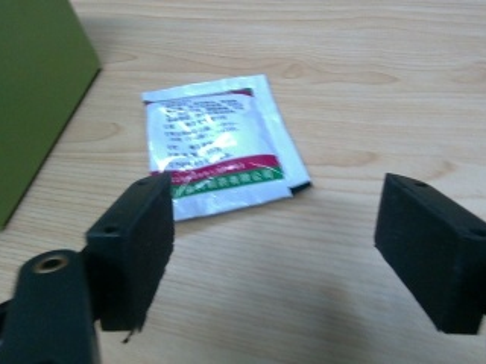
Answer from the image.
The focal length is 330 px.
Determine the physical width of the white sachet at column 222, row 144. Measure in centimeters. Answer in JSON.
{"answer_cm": 6.9}
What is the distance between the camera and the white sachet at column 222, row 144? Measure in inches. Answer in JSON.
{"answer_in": 6.2}
